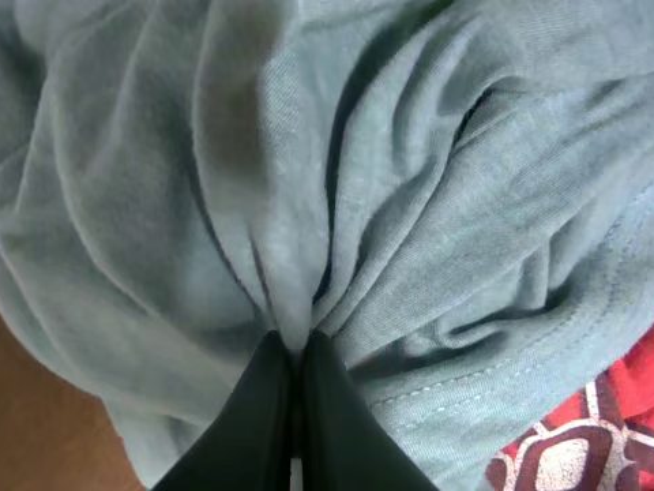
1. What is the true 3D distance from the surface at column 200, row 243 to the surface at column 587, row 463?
I get 0.105 m.
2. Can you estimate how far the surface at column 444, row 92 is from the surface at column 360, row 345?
That's roughly 0.057 m.
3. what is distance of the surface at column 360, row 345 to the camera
Roughly 0.096 m from the viewpoint.
